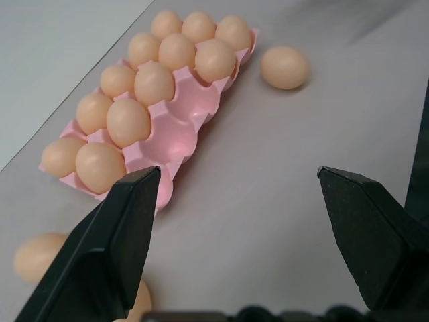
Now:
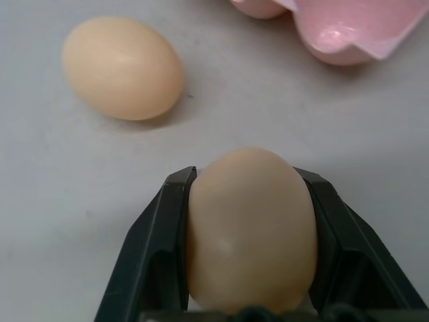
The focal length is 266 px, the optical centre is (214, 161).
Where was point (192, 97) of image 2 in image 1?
hidden
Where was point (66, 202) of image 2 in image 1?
out of view
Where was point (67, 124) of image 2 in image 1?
[27, 294]
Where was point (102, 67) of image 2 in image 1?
[33, 271]
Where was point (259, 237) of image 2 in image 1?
out of view
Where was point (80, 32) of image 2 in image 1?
[19, 258]
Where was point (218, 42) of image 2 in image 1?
hidden
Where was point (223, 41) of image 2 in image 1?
hidden
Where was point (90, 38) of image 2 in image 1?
[24, 260]
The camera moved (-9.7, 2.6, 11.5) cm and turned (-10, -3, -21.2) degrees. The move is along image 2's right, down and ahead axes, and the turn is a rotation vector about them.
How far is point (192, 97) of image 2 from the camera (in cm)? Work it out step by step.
Same point in image 1: hidden, so can't triangulate
Depth by eye: about 11.5 cm
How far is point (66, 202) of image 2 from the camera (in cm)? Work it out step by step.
Same point in image 1: out of view, so can't triangulate
Depth by eye: about 10.0 cm
